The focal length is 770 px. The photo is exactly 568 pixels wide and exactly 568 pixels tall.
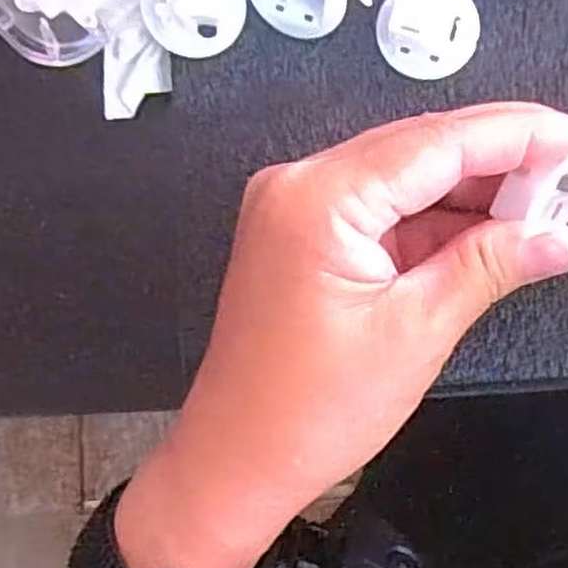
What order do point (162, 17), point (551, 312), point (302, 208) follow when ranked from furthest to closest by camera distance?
point (162, 17), point (551, 312), point (302, 208)

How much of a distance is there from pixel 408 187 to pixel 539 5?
107 mm

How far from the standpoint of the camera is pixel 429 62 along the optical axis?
0.253 m

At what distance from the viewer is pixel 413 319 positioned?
19.2 cm

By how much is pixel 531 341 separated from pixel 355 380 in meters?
0.075

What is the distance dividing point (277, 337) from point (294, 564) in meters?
0.074

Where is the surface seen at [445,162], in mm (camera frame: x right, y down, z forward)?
(40, -30, 189)

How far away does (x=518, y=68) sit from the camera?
0.822 feet

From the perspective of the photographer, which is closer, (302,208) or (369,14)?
(302,208)

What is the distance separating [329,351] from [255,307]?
0.92 inches

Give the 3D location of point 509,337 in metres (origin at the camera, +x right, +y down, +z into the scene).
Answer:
(0.071, 0.017, 0.236)

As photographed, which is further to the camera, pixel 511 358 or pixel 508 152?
pixel 511 358

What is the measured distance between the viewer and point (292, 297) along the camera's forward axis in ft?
0.629

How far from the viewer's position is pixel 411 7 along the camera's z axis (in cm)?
25.1

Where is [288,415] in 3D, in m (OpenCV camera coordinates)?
(0.001, 0.033, 0.190)

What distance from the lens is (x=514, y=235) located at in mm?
199

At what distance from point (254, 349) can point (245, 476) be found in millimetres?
32

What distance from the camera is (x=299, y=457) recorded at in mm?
189

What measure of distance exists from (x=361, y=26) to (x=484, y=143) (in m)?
0.083

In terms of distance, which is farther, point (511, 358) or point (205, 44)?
point (205, 44)

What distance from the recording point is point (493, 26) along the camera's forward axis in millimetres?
254

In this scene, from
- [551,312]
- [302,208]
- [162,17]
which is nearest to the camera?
[302,208]

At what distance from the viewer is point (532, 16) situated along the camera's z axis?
0.828 feet
